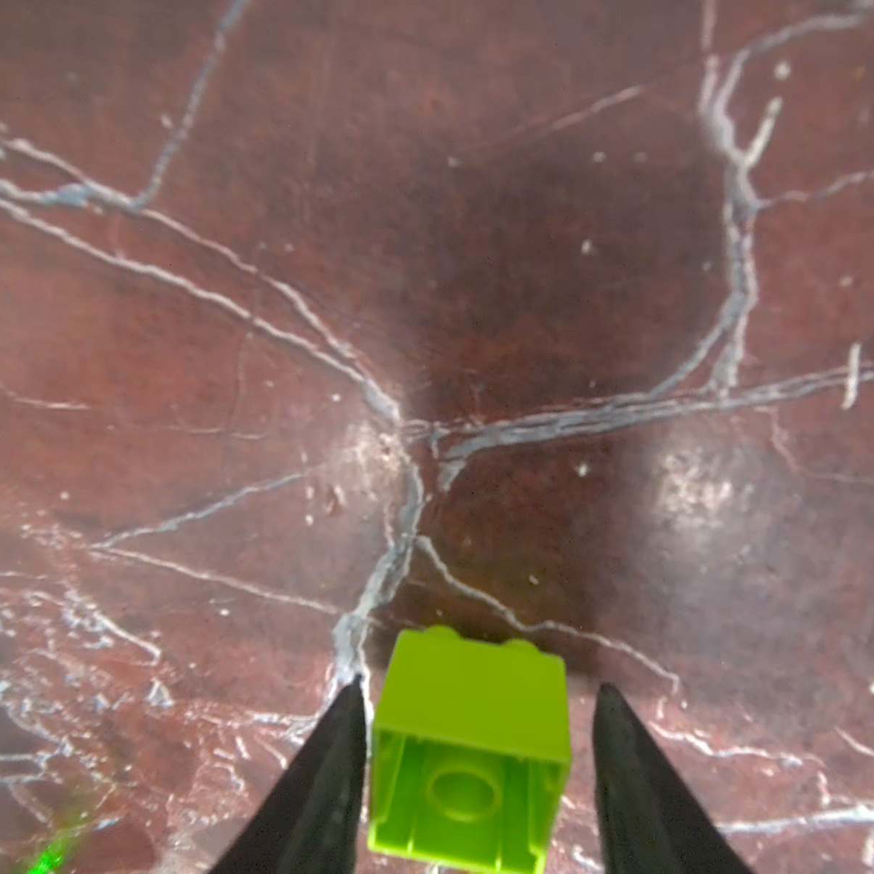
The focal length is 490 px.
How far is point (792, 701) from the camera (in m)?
0.097
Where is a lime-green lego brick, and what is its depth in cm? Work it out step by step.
Pixel: (470, 745)
Opposite edges: (373, 734), (570, 770)
Size in pixels = √((570 - 373)² + (770 - 734)²) = 200 px
Actual size ≈ 3.3 cm
Distance from the camera = focal length × actual size / size in pixels = 490 × 3.3 / 200 = 8.1 cm
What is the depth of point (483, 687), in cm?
8.5
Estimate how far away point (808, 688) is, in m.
0.096
